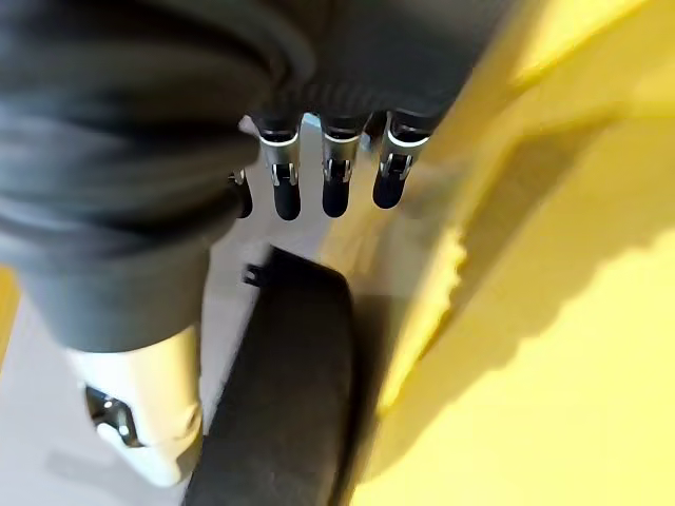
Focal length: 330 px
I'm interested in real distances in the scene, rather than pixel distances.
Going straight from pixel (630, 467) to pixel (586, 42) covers 12.9 centimeters.
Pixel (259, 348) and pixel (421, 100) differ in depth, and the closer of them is pixel (421, 100).
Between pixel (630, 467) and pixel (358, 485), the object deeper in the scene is pixel (358, 485).
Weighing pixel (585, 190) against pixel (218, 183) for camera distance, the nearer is pixel (218, 183).
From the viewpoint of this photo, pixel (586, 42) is 11.1 centimeters away.
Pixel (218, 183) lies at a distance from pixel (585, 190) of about 10.4 centimeters.
